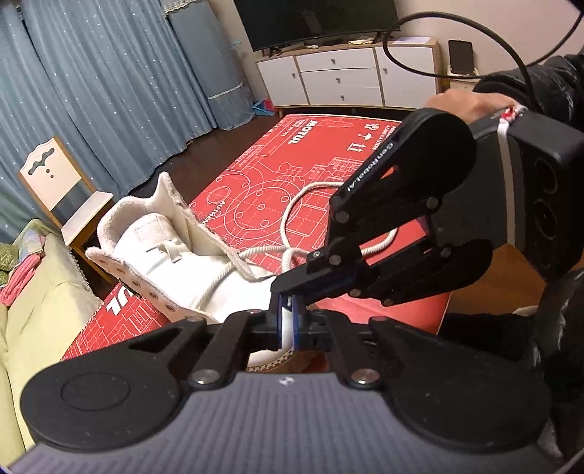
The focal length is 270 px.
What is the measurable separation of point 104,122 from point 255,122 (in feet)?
4.673

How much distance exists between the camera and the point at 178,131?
241.8 cm

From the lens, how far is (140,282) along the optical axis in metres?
0.188

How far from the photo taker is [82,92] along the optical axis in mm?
1548

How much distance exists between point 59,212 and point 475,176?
2.500m

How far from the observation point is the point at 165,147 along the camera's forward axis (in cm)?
238.2

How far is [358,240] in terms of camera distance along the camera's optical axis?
15.8 centimetres

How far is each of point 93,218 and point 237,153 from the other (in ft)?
3.966

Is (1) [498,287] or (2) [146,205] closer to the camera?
(2) [146,205]

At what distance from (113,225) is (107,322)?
0.553 feet

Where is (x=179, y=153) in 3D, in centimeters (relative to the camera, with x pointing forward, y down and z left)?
(253.5, -80.2, 108.3)

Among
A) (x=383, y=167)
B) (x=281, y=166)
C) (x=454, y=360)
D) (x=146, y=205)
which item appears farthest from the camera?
(x=281, y=166)

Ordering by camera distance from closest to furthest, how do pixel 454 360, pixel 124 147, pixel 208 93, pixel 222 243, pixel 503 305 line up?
pixel 454 360 → pixel 222 243 → pixel 503 305 → pixel 124 147 → pixel 208 93

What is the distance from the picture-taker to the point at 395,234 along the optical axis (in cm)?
28.3

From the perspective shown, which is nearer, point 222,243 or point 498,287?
point 222,243

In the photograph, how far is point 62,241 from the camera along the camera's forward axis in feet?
5.018

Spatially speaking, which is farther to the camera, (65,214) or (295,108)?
(295,108)

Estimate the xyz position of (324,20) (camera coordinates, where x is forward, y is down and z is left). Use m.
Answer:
(1.473, -1.496, -0.267)

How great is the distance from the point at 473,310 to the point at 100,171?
2660 millimetres

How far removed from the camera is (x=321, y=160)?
416 millimetres

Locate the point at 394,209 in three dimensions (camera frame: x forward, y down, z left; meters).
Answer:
(0.144, -0.013, -0.060)

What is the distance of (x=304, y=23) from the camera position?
5.138 feet

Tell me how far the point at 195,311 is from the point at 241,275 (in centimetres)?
4.8
